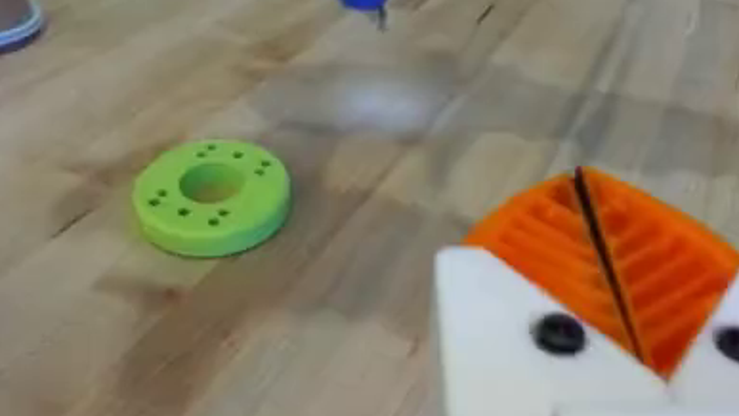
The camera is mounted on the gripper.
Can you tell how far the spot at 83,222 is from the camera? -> 41.1 centimetres.
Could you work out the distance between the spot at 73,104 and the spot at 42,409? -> 25.0 centimetres.
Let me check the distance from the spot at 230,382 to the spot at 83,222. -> 14.6 centimetres.
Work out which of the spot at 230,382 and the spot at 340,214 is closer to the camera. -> The spot at 230,382.
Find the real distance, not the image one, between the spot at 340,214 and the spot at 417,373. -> 11.9 centimetres.
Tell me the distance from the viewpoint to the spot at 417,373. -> 34.1 centimetres.
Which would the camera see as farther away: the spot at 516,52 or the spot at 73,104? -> The spot at 516,52.
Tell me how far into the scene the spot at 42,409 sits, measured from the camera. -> 32.1 centimetres.
